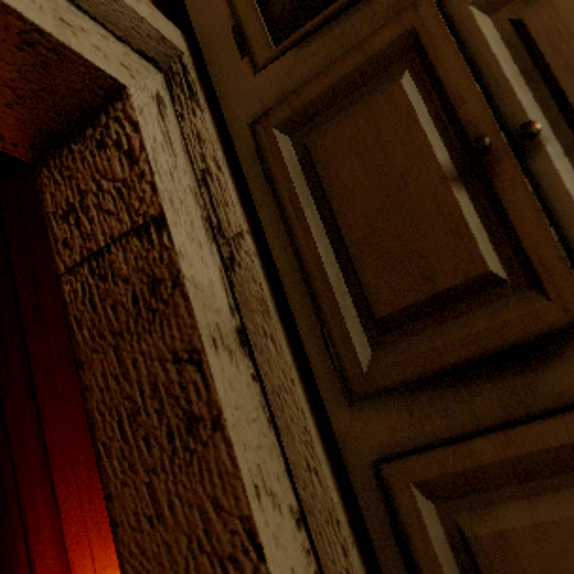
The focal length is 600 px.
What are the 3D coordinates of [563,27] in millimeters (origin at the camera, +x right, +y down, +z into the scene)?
(321, -310, 839)

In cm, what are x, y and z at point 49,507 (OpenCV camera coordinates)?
(-72, 67, 169)

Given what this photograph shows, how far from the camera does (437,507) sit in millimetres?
803

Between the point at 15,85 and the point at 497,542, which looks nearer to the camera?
the point at 497,542

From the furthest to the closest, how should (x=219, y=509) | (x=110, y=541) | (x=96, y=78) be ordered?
(x=110, y=541)
(x=96, y=78)
(x=219, y=509)

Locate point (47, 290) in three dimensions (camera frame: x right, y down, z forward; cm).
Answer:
(-77, 1, 184)

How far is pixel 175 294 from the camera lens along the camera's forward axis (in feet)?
2.64

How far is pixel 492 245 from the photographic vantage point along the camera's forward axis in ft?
2.67

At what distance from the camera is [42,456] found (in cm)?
174

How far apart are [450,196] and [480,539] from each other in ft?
1.38

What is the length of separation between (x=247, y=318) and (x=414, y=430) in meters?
0.28

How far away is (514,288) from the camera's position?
79 cm

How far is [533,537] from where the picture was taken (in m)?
0.74

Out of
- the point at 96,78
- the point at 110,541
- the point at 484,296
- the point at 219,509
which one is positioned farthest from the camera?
the point at 110,541

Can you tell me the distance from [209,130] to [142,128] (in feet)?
0.52

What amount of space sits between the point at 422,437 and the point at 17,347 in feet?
4.88

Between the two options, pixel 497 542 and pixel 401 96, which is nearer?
pixel 497 542

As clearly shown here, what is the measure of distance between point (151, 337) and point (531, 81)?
58cm

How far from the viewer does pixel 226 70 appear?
106cm

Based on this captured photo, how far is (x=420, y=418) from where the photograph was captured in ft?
2.71

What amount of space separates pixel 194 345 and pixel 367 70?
0.47 m

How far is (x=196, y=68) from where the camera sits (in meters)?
1.10

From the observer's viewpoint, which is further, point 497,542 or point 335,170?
point 335,170
